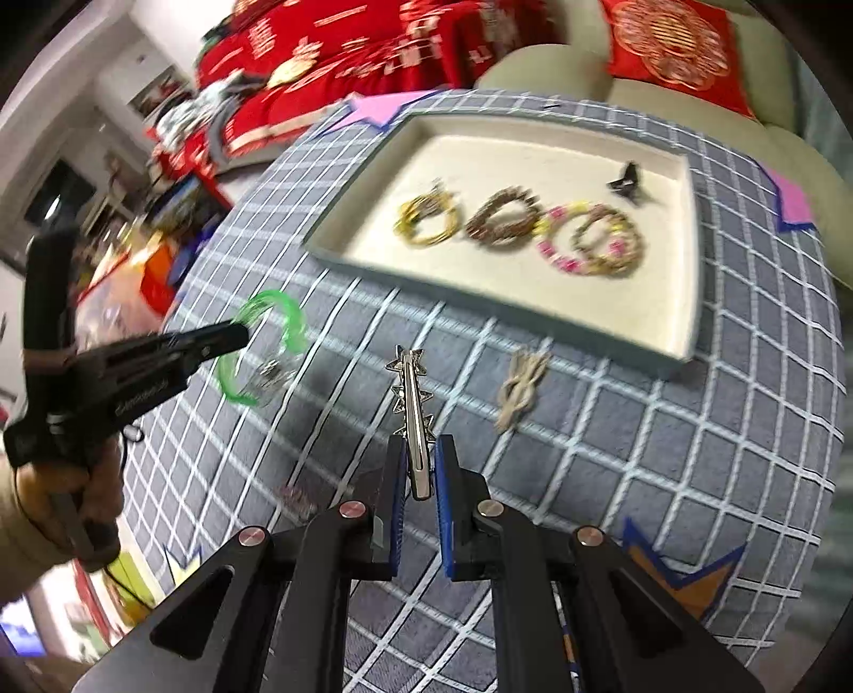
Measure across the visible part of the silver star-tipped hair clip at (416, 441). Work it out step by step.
Physical span ≈ 6.4 cm
Endpoints: (404, 349), (425, 499)
Apparent span = √((425 − 404)² + (499 − 349)²) = 151 px
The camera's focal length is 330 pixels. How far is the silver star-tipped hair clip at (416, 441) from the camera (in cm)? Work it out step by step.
Distance from the camera = focal length × physical span / apparent span = 330 × 6.4 / 151 = 14.0 cm
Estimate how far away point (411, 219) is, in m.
0.258
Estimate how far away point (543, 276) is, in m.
0.209
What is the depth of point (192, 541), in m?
0.233
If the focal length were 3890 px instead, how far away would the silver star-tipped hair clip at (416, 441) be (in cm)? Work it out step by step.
Distance from the camera = focal length × physical span / apparent span = 3890 × 6.4 / 151 = 164.9 cm
